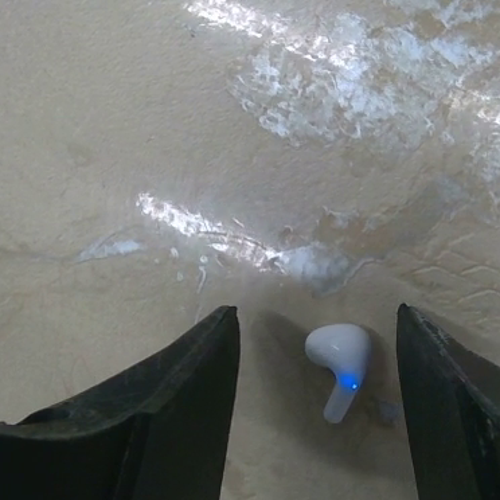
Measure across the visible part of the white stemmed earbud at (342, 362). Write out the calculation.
Real span: about 2.3 cm
Edge pixels: (332, 325), (353, 399)
Span in pixels = sqrt((353 - 332)^2 + (399 - 325)^2) = 77 px
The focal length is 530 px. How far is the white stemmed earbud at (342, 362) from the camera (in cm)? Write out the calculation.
Distance from the camera = focal length * real span / span in pixels = 530 * 2.3 / 77 = 15.8 cm
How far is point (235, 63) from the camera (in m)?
0.153
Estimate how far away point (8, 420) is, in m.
0.191
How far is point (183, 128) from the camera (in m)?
0.160
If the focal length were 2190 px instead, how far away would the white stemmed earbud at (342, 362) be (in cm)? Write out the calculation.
Distance from the camera = focal length * real span / span in pixels = 2190 * 2.3 / 77 = 65.4 cm
